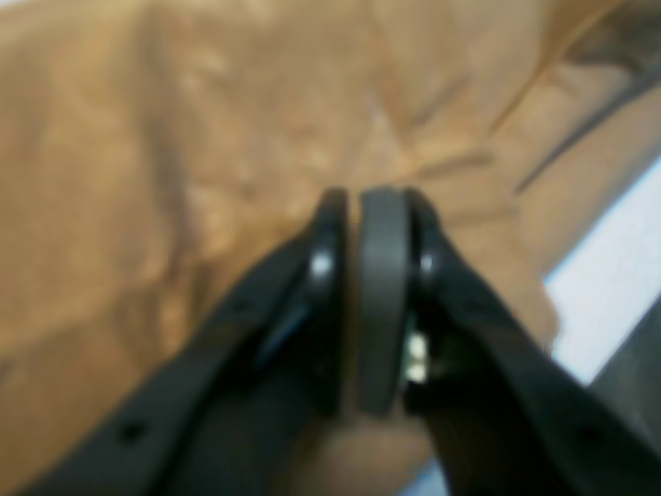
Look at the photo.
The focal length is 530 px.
<question>Distance of the surface at (546, 423) from the lens?
a: 1cm
b: 3cm
c: 13cm
d: 6cm</question>
<answer>d</answer>
<question>distance from camera to the shirt at (22, 154)?
a: 12cm
b: 6cm</question>
<answer>a</answer>
<question>Find the distance between the surface at (392, 47) and the camera.
a: 47cm
b: 26cm
c: 84cm
d: 14cm</question>
<answer>d</answer>
<question>Which is closer to the camera if you compare the surface at (41, 305) and the surface at (428, 272)?
a: the surface at (41, 305)
b: the surface at (428, 272)</question>
<answer>b</answer>
<question>What is the distance between the camera and the surface at (196, 169)?
a: 24cm
b: 13cm</question>
<answer>b</answer>
<question>The surface at (209, 222) — depth?
a: 4cm
b: 9cm
c: 6cm
d: 13cm</question>
<answer>d</answer>
<question>Find the depth of the surface at (52, 333).
a: 11cm
b: 16cm</question>
<answer>a</answer>
<question>how far is the surface at (546, 423) from the shirt at (22, 154) in real life
a: 8cm
b: 11cm</question>
<answer>b</answer>
